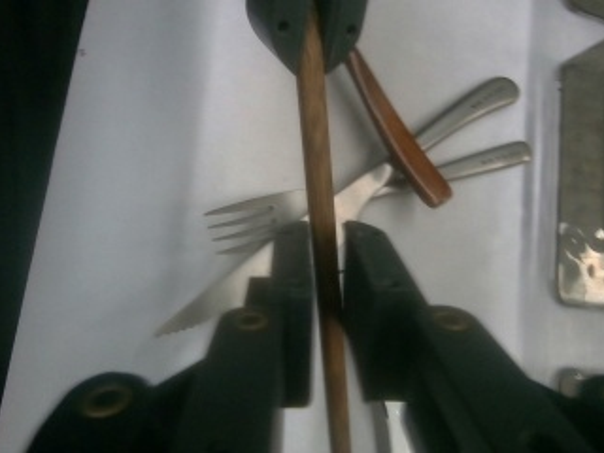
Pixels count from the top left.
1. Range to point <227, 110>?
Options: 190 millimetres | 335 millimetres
190 millimetres
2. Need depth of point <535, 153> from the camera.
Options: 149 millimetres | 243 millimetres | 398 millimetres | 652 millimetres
243 millimetres
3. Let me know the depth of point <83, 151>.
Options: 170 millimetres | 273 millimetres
170 millimetres
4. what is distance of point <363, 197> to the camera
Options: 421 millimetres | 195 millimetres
195 millimetres
